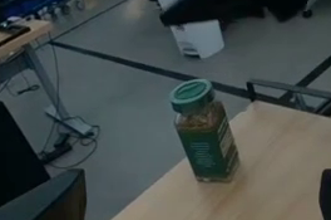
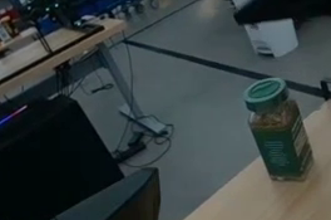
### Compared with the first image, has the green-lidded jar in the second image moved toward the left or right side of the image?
right

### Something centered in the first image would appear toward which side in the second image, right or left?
right

